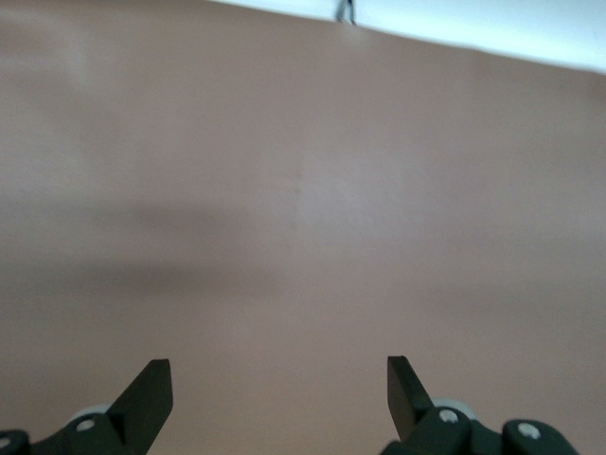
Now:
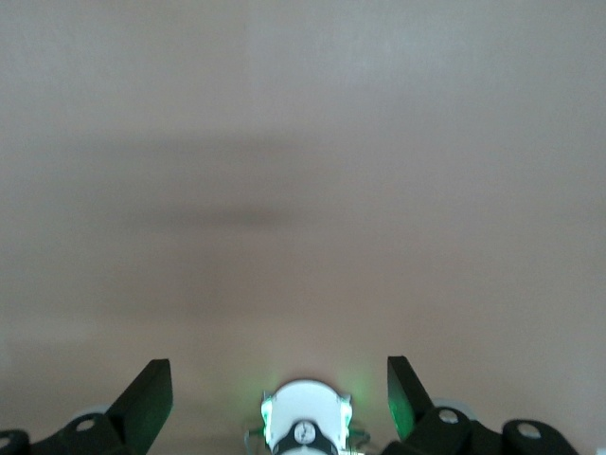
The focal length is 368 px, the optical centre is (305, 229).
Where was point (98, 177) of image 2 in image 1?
[75, 397]
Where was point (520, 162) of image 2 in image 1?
[541, 390]
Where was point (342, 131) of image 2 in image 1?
[374, 355]
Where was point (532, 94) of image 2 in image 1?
[548, 327]
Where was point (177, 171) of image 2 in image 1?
[182, 392]
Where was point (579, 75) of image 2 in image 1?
[584, 313]
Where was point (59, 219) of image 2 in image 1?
out of view
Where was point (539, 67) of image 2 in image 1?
[552, 304]
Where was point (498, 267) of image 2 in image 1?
out of view
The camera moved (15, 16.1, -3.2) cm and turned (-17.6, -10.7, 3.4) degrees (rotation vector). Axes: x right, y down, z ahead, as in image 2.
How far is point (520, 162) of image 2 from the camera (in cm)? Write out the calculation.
In image 1: (541, 390)
Lens distortion: small
Without the rotation = (541, 390) rotated by (17.6, 10.7, -3.4) degrees = (633, 265)
Disparity in x = 633 − 520 = 113 px
Pixels from centre = 633 − 305 = 328 px
Depth = (focal length × move right − pixels from centre × move ahead) ÷ disparity = (368 × 15 − 328 × (-3.2)) ÷ 113 = (5520 − (-1049.6)) ÷ 113 = 6569.6 ÷ 113 = 58.1 cm
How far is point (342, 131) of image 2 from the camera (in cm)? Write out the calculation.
In image 1: (374, 355)
Lens distortion: small
Without the rotation = (374, 355) rotated by (17.6, 10.7, -3.4) degrees = (447, 234)
Disparity in x = 447 − 342 = 105 px
Pixels from centre = 447 − 305 = 142 px
Depth = (focal length × move right − pixels from centre × move ahead) ÷ disparity = (368 × 15 − 142 × (-3.2)) ÷ 105 = (5520 − (-454.4)) ÷ 105 = 5974.4 ÷ 105 = 56.9 cm
